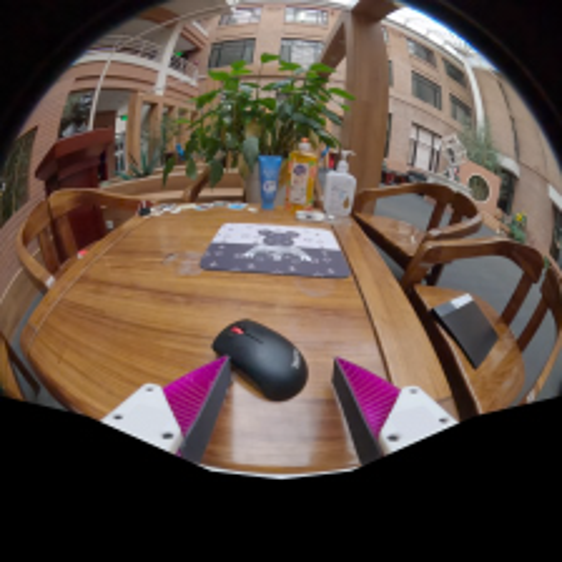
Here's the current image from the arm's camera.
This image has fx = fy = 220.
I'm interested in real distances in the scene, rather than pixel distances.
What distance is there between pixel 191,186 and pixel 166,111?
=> ~6546 millimeters
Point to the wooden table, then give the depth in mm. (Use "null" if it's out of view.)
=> 126,314, 238 millimeters
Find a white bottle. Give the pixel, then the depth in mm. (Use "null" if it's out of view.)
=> 337,189, 575 millimeters
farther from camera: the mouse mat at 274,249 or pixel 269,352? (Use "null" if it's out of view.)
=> the mouse mat at 274,249
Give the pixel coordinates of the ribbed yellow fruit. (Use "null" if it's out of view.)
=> null
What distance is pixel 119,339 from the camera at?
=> ~202 millimeters
